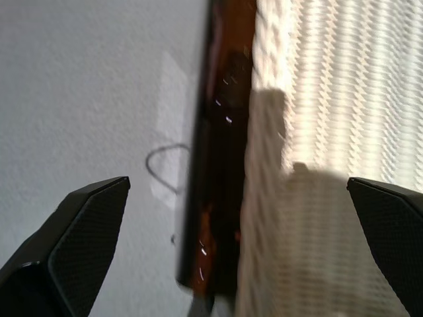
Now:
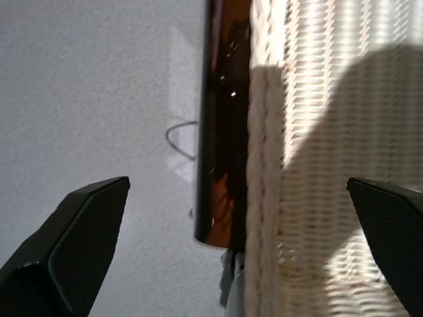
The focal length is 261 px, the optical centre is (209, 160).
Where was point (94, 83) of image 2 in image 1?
[80, 100]
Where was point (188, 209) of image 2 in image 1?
[169, 236]
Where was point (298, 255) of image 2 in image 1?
[288, 309]
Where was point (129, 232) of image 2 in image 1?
hidden
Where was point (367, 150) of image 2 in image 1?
hidden
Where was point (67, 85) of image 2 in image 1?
[51, 100]
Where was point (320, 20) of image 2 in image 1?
[319, 64]
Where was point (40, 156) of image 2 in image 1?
[14, 172]
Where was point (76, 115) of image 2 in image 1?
[58, 131]
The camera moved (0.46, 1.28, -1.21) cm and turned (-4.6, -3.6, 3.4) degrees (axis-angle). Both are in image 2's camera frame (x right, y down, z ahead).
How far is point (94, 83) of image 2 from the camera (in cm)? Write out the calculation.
In image 1: (80, 100)
Lens distortion: small
Without the rotation = (80, 100) rotated by (4.6, 3.6, -3.4) degrees = (94, 87)
Parallax in y = 87 - 83 = 4 px, too small to triangulate
Estimated depth: about 55.2 cm
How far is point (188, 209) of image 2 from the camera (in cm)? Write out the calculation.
In image 1: (169, 236)
Lens distortion: small
Without the rotation = (169, 236) rotated by (4.6, 3.6, -3.4) degrees = (190, 215)
Parallax in y = 215 - 209 = 6 px, too small to triangulate
Estimated depth: about 56.3 cm
